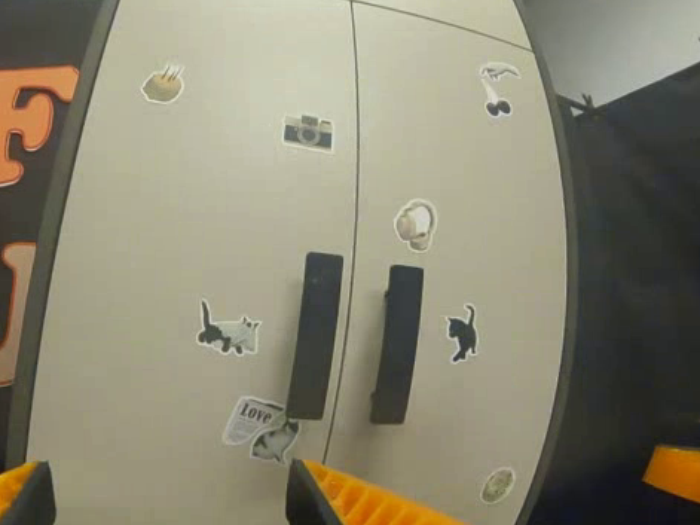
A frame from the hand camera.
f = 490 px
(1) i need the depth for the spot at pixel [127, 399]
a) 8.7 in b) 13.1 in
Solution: b
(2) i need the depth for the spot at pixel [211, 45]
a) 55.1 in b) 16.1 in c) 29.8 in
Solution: b
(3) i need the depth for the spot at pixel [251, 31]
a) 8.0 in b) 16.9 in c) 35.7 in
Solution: b
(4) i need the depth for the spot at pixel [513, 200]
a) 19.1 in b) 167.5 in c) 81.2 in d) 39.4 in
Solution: a
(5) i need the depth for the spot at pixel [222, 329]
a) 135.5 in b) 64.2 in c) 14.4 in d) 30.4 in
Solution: c
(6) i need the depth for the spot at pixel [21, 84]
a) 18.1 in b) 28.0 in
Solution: b
